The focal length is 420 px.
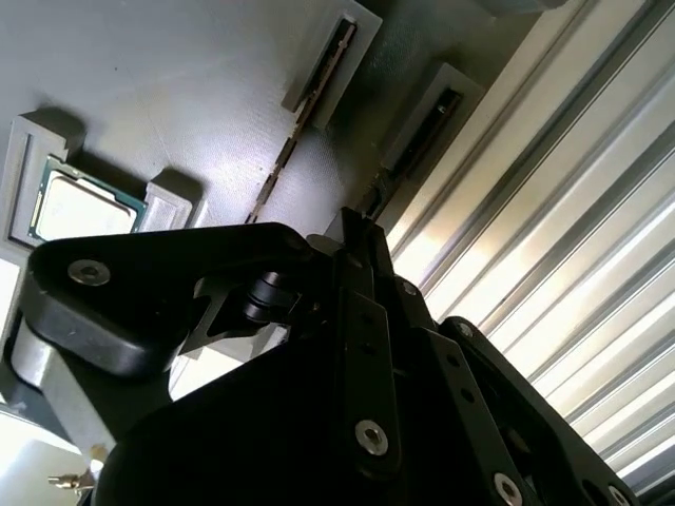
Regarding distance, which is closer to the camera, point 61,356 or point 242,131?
point 61,356

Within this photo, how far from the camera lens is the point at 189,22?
0.440 feet

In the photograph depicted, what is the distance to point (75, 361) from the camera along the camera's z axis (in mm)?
67

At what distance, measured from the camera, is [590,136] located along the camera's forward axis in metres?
0.15

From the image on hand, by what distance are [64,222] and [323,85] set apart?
0.11m

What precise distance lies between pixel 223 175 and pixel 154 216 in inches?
1.18

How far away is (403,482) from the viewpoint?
5.8 centimetres

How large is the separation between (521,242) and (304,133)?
102 millimetres

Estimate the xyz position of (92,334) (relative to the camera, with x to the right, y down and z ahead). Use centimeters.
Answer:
(-3.8, 1.3, 6.5)

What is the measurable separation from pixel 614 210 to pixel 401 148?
0.10m

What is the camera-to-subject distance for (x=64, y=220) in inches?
6.11

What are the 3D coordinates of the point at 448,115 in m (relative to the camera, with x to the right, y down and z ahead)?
(0.034, -0.041, 0.124)

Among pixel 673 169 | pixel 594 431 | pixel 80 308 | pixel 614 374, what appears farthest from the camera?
pixel 594 431

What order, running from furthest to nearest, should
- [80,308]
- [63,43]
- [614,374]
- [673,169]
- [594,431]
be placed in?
[594,431]
[614,374]
[673,169]
[63,43]
[80,308]

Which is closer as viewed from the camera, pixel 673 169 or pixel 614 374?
pixel 673 169

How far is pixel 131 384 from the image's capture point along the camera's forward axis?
0.07 meters

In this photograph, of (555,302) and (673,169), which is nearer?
(673,169)

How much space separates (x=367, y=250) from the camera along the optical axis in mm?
131

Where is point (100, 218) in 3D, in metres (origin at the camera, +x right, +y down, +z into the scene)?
(-0.088, -0.013, 0.155)

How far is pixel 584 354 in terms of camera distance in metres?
0.20

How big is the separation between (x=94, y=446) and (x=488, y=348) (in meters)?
0.09

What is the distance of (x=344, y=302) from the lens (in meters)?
0.09

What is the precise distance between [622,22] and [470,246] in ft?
0.30
